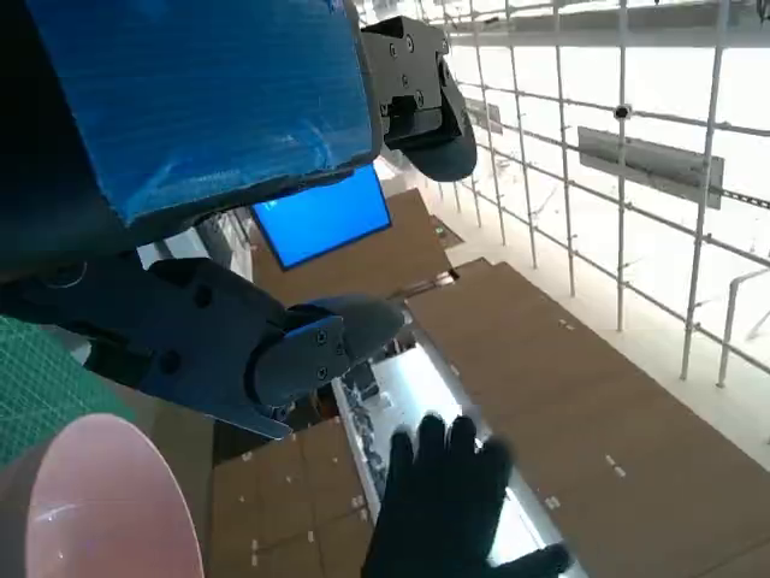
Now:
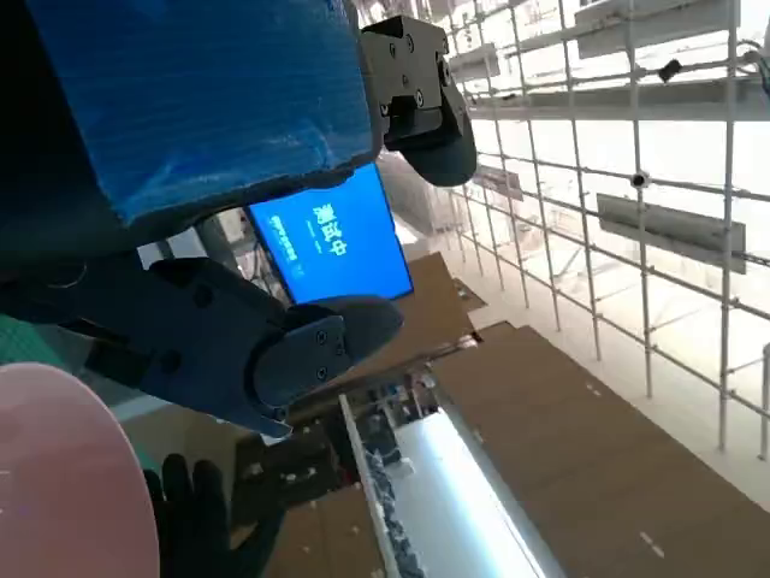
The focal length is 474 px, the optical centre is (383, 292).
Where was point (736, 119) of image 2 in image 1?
[727, 45]
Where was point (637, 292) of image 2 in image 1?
[613, 228]
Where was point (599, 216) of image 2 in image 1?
[580, 150]
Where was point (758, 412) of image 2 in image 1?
[720, 343]
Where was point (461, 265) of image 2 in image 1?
[438, 201]
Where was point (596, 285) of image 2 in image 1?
[573, 222]
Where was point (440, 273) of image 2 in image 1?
[418, 210]
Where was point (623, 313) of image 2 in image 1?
[599, 250]
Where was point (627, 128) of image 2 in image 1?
[613, 55]
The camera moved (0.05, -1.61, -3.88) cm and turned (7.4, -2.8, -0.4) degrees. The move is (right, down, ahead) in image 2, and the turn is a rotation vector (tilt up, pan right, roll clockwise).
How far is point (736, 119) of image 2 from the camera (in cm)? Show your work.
Match in image 1: (727, 45)
Lens distortion: small
With the camera's turn undone = (727, 45) rotated by (-7.4, 2.8, 0.4) degrees = (744, 113)
Shift in x = 744 - 736 = 8 px, too small to triangulate
Estimated depth ≈ 239.2 cm
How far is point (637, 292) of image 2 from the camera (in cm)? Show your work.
Match in image 1: (613, 228)
Lens distortion: small
With the camera's turn undone = (613, 228) rotated by (-7.4, 2.8, 0.4) degrees = (640, 290)
Shift in x = 640 - 637 = 3 px, too small to triangulate
Estimated depth ≈ 349.9 cm
